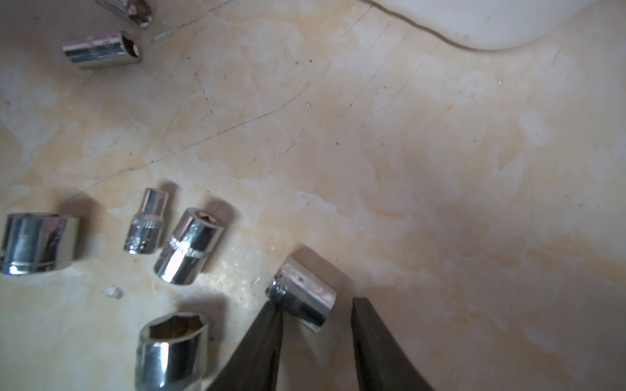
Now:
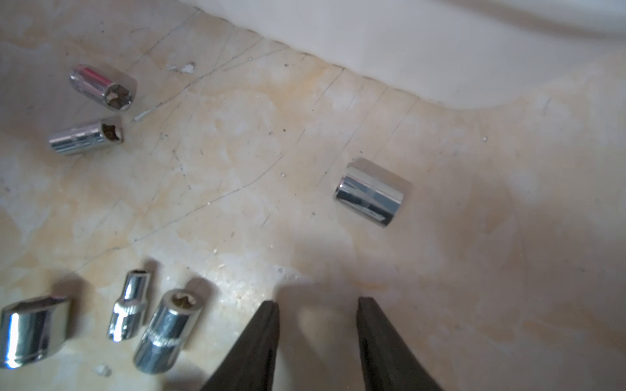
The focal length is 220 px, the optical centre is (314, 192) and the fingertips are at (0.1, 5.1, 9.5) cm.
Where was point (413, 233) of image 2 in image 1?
[432, 165]
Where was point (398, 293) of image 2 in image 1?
[416, 221]
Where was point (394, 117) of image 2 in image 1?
[418, 56]
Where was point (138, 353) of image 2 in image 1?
[159, 264]
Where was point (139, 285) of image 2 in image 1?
[157, 201]
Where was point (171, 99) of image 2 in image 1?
[194, 21]
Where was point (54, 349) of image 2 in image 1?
[63, 263]
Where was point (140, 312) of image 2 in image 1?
[158, 229]
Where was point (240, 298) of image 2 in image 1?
[261, 222]
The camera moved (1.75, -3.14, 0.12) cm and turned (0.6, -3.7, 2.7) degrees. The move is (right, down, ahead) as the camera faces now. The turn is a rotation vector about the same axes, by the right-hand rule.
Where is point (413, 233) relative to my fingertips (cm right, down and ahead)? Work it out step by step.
In image 1: (432, 165)
Lens distortion: small
With the camera's turn undone = (432, 165) rotated by (-0.6, 3.7, -2.7) degrees = (449, 160)
Parallax in y = 160 - 233 = -73 px
Pixels from centre = 160 - 192 = -32 px
Depth = (focal length × move down - pixels from centre × move ahead) / parallax = (220 × (-3.14) - (-32) × 0.12) / (-73) = (-690.8 - (-3.84)) / (-73) = -686.96 / (-73) = 9.4 cm
Right of the camera ≈ 4.2 cm
Down from the camera ≈ 1.6 cm
Offset = (right, down, depth) - fingertips = (4.2, 1.6, 9.4) - (0.1, 5.1, 9.5) = (4.1, -3.5, -0.1) cm
Would the fingertips close on that exact spot? no
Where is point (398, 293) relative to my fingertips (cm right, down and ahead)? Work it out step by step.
In image 1: (416, 221)
Lens distortion: small
With the camera's turn undone = (416, 221) rotated by (-0.6, 3.7, -2.7) degrees = (435, 219)
Parallax in y = 219 - 293 = -74 px
Pixels from centre = 219 - 192 = 27 px
Depth = (focal length × move down - pixels from centre × move ahead) / parallax = (220 × (-3.14) - 27 × 0.12) / (-74) = (-690.8 - 3.24) / (-74) = -694.04 / (-74) = 9.4 cm
Right of the camera ≈ 3.6 cm
Down from the camera ≈ 4.0 cm
Offset = (right, down, depth) - fingertips = (3.6, 4.0, 9.4) - (0.1, 5.1, 9.5) = (3.5, -1.1, -0.1) cm
Would the fingertips close on that exact spot? maybe
